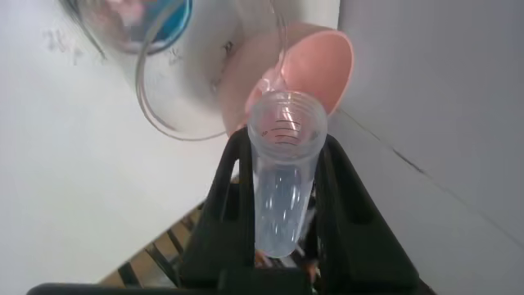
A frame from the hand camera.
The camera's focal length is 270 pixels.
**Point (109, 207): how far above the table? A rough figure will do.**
Its height is 0 centimeters.

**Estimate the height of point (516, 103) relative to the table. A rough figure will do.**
Its height is 20 centimeters.

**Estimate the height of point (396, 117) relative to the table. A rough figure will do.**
Its height is 11 centimeters.

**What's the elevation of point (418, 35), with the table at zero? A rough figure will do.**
Its height is 10 centimeters.

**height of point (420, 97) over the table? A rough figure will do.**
Its height is 13 centimeters.

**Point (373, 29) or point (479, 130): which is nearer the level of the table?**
Point (373, 29) is lower.

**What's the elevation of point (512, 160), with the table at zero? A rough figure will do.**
Its height is 24 centimeters.

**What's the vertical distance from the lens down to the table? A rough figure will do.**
The camera is at 20 centimeters.

